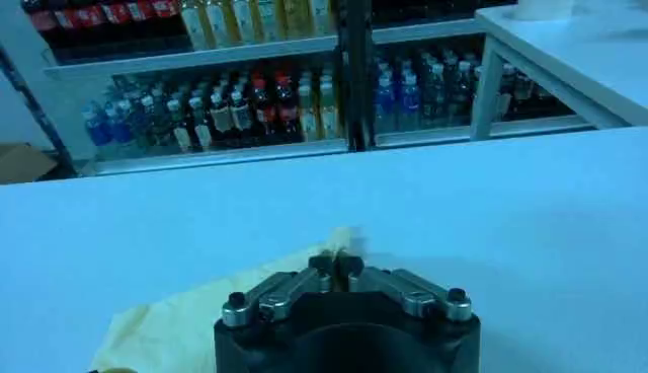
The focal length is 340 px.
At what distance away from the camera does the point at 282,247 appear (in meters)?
0.34

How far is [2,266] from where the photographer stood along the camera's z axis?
0.32 m
